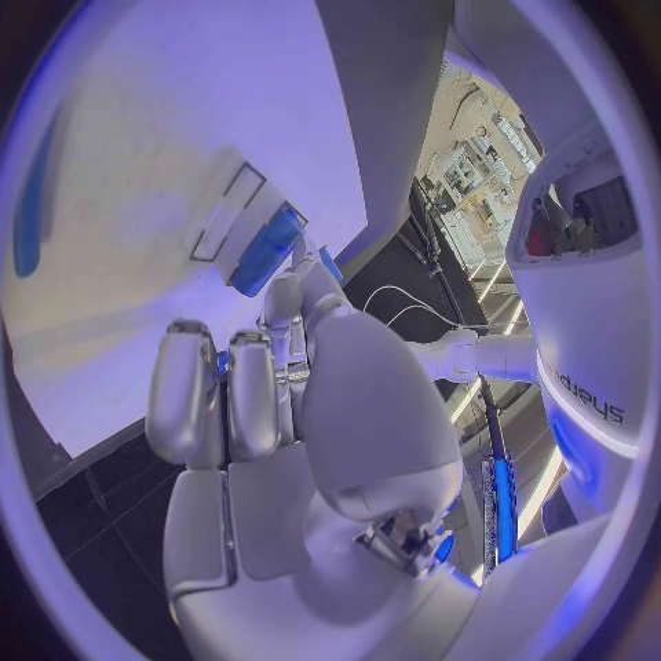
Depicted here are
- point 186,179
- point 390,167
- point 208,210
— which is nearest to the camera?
point 186,179

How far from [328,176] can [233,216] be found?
86 millimetres

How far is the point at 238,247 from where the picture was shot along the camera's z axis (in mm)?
108

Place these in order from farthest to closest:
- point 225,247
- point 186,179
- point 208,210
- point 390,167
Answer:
point 390,167, point 225,247, point 208,210, point 186,179

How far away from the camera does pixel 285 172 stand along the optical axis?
0.334 feet

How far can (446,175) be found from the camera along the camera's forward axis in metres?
2.140

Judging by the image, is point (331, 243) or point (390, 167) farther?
point (331, 243)

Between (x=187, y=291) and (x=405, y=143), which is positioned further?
(x=405, y=143)

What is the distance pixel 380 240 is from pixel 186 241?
0.526 m

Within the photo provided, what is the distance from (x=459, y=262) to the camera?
4.110 ft

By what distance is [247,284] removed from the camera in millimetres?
126

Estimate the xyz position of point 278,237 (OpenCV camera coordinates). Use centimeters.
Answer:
(-2.9, -4.8, 11.2)

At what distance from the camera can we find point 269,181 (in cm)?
9.9

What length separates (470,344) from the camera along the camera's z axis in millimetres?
395

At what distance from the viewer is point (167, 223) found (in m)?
0.068

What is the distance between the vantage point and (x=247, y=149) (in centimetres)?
7.1

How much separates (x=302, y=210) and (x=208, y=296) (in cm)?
10.1

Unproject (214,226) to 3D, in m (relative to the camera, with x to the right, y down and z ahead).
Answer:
(-0.062, -0.047, 0.088)

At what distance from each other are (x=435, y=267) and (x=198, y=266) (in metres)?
0.759

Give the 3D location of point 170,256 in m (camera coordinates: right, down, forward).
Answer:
(-0.090, -0.034, 0.083)

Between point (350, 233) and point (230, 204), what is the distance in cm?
22.6

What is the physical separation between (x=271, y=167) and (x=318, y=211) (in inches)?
3.17

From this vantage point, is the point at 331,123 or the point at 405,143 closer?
the point at 331,123
